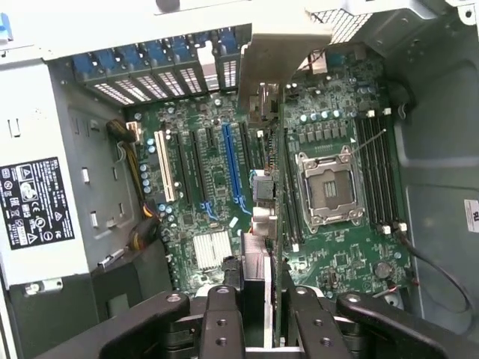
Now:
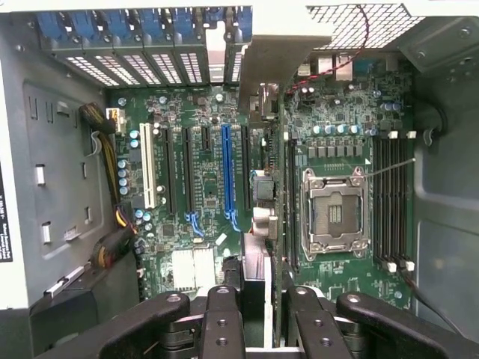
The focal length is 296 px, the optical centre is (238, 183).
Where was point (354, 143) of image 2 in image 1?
[338, 125]
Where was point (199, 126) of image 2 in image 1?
[203, 128]
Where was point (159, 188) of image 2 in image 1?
[176, 183]
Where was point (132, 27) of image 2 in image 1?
[141, 55]
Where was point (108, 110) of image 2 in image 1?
[127, 124]
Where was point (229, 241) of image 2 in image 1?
[241, 223]
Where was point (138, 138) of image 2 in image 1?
[154, 145]
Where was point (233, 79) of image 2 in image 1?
[227, 85]
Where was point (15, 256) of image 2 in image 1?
[76, 234]
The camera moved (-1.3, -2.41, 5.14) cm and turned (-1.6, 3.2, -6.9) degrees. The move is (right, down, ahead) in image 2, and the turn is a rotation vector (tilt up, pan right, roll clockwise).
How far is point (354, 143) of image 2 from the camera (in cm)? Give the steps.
Match in image 1: (338, 125)
Lens distortion: small
Without the rotation = (338, 125) rotated by (1.6, -3.2, 6.9) degrees = (327, 129)
Disparity in x = 327 - 354 = -27 px
Pixels from centre = 327 - 238 = 89 px
Depth = (focal length * move right - pixels from centre * move ahead) / disparity = (296 * (-1.3) - 89 * 5.14) / (-27) = (-384.8 - 457.46) / (-27) = -842.26 / (-27) = 31.2 cm
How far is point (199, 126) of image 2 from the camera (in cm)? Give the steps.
Match in image 1: (203, 128)
Lens distortion: small
Without the rotation = (203, 128) rotated by (1.6, -3.2, 6.9) degrees = (193, 114)
Disparity in y = 114 - 126 = -12 px
Pixels from centre = 114 - 183 = -69 px
Depth = (focal length * move down - pixels from centre * move ahead) / disparity = (296 * (-2.41) - (-69) * 5.14) / (-12) = (-713.36 - (-354.66)) / (-12) = -358.7 / (-12) = 29.9 cm
